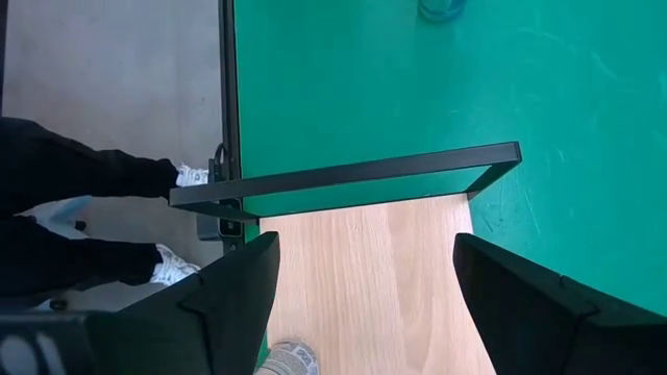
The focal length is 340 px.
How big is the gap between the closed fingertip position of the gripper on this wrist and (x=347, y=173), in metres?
0.077

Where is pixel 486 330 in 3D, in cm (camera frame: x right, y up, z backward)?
(3.9, -3.7, -8.7)

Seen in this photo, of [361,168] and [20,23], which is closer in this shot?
[361,168]

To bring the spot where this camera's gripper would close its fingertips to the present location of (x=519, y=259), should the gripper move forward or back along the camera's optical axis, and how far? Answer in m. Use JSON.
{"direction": "back", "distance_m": 0.026}

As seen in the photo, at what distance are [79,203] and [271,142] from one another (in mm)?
1286

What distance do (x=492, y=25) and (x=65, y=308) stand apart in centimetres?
163.1

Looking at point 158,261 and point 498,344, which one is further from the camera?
point 158,261

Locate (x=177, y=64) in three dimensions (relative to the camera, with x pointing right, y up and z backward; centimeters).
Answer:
(-66.1, 52.7, -140.4)

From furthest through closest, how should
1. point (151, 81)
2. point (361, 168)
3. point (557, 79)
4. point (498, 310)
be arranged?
point (151, 81) → point (557, 79) → point (361, 168) → point (498, 310)

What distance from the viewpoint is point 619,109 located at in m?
0.332

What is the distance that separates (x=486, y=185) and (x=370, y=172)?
11.3 cm

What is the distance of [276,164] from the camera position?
0.374m

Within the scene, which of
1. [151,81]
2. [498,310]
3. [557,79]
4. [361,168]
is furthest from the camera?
[151,81]

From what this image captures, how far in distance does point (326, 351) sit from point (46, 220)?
1.385 m

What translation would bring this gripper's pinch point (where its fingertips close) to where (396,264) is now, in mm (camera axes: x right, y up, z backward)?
(44, -48, -192)

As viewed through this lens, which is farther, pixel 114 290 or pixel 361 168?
pixel 114 290

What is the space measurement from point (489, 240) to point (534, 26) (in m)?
0.238

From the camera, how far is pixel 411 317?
292mm

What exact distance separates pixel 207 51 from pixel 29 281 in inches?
40.35

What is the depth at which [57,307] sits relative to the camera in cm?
126.6

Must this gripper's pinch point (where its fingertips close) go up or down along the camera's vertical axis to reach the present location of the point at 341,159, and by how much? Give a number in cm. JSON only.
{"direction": "up", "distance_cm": 5.0}

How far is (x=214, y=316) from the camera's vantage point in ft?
0.202

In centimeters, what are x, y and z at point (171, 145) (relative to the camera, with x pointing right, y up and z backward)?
(-65.3, 17.7, -133.7)

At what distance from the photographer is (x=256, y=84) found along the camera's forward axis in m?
0.399

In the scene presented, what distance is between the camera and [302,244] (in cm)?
31.8

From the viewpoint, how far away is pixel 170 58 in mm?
1414

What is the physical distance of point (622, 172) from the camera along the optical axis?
1.052ft
